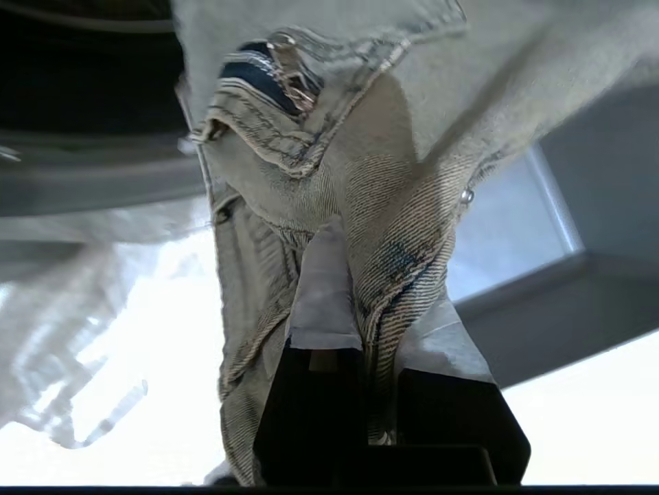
[INFO] the point at (x=73, y=71) depth value: 32.9 centimetres
[INFO] the point at (x=468, y=230) depth value: 70.6 centimetres
[INFO] the point at (x=103, y=188) depth value: 39.5 centimetres
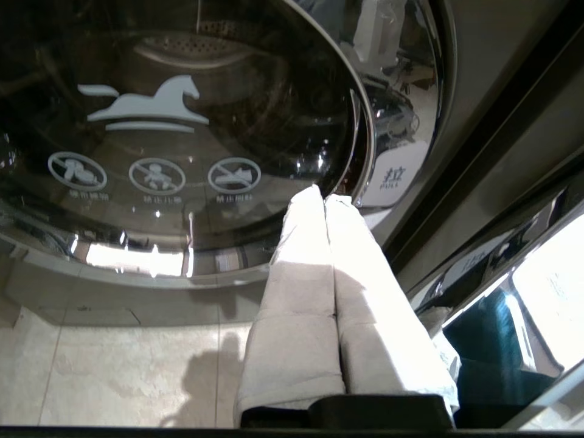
[INFO] the point at (x=162, y=343) depth value: 83.3 centimetres
[INFO] the point at (x=105, y=378) depth value: 78.8 centimetres
[INFO] the point at (x=36, y=379) depth value: 77.3 centimetres
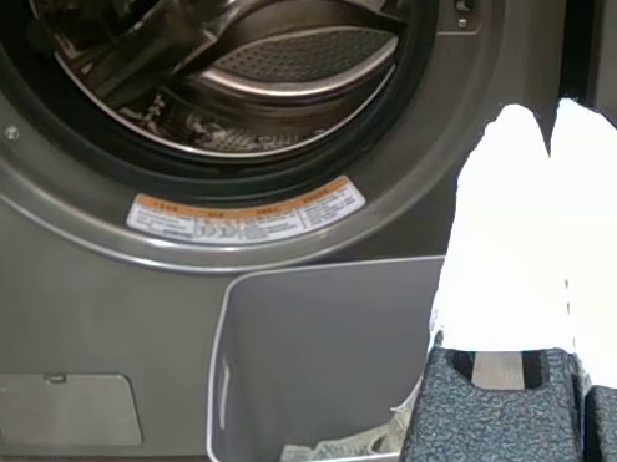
[INFO] the point at (x=186, y=365) depth value: 94.6 centimetres
[INFO] the point at (x=56, y=44) depth value: 88.8 centimetres
[INFO] the point at (x=70, y=402) depth value: 99.2 centimetres
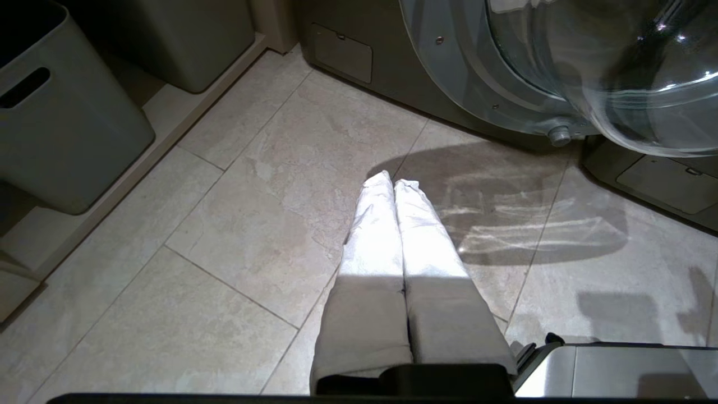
[INFO] the point at (x=212, y=345) depth value: 66.4 centimetres
[INFO] the point at (x=307, y=37) depth value: 87.3 centimetres
[INFO] the point at (x=280, y=178) depth value: 81.8 centimetres
